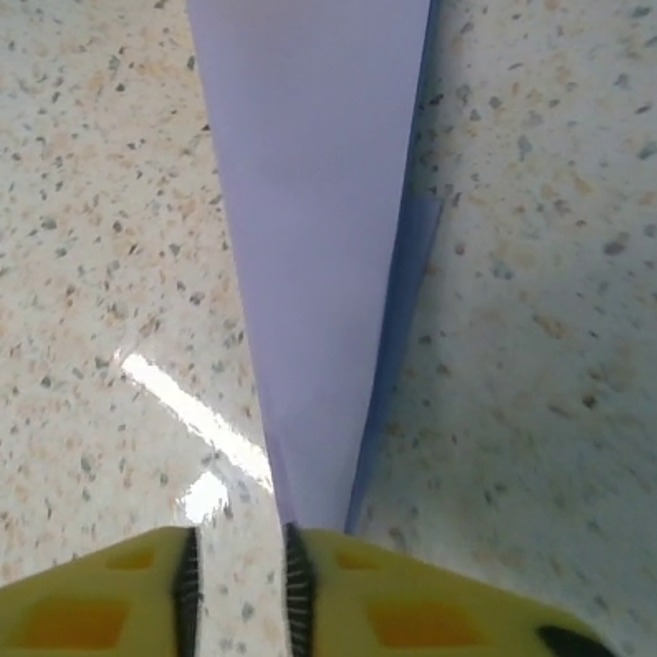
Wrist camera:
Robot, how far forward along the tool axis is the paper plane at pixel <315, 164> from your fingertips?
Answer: About 2.6 inches.
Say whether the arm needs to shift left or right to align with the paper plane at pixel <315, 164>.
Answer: I'd say right.
